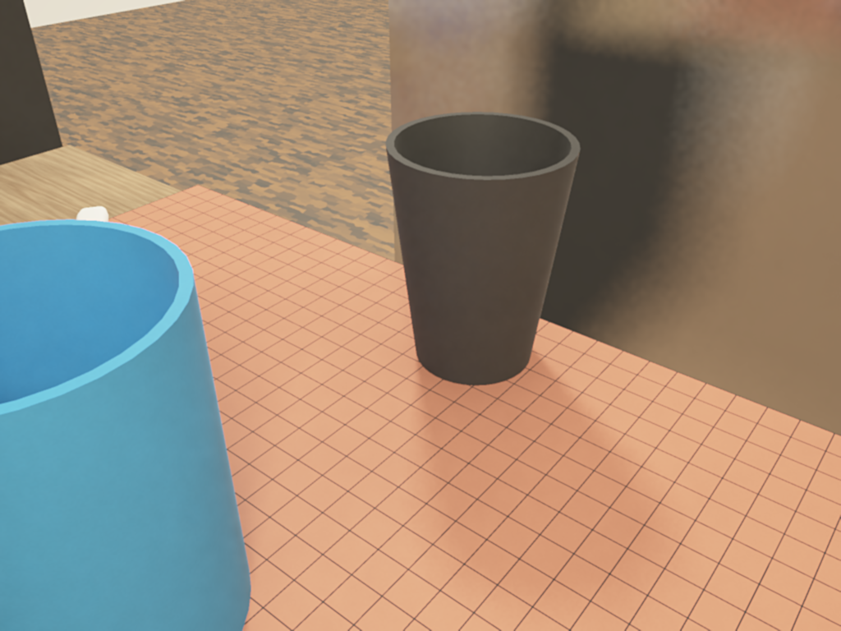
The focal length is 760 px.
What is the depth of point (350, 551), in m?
0.23
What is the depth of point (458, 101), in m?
0.74
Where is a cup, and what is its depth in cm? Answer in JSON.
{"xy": [479, 235], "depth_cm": 25.2}
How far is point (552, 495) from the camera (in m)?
0.25
